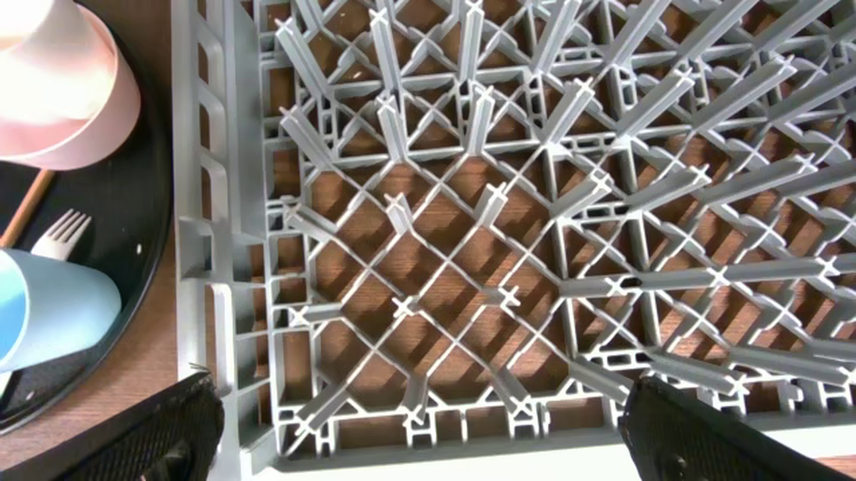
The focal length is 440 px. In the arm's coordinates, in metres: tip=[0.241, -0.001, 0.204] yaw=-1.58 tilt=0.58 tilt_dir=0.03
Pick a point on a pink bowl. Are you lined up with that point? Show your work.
Pink bowl: at (63, 146)
Where the gripper would land: (432, 335)
Error right in the image: about -0.232 m
Error up in the image: about 0.119 m
Image right, in the arm's axes = (cos(yaw), sin(yaw)) = (cos(-1.58), sin(-1.58)) = (-0.009, -1.000)
Image up, in the arm's axes = (-sin(yaw), cos(yaw)) = (1.000, -0.009)
Move = error right * image right + error up * image up = -0.232 * (-0.009, -1.000) + 0.119 * (1.000, -0.009) = (0.121, 0.231) m
New position = tip + move = (0.241, -0.001) + (0.121, 0.231) = (0.362, 0.230) m
Distance to move = sqrt(0.121^2 + 0.231^2) = 0.261 m
Lined up (within 0.02 m)? 0.261 >= 0.02, so no
